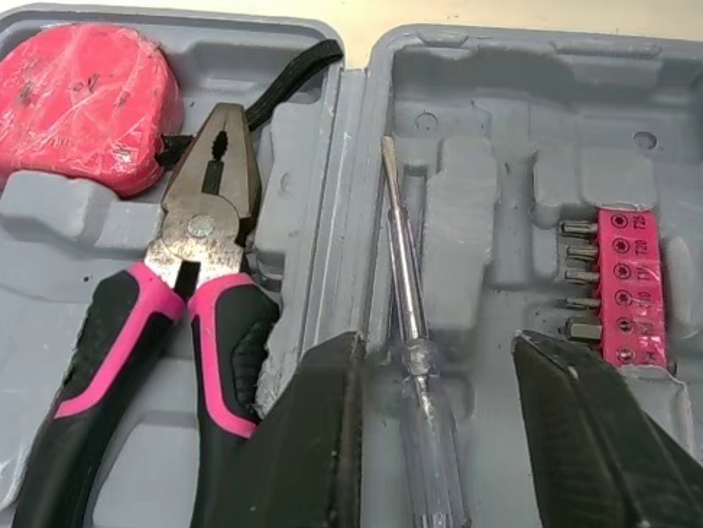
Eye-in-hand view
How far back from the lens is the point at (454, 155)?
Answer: Around 165 mm
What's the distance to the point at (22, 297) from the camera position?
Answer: Around 167 mm
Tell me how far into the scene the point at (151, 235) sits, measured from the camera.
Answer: Around 166 mm
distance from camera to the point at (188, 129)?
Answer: Around 194 mm
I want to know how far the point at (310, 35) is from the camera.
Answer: Around 187 mm
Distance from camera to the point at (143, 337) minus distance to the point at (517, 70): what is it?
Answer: Around -36 mm
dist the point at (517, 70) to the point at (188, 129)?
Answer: Around 109 mm
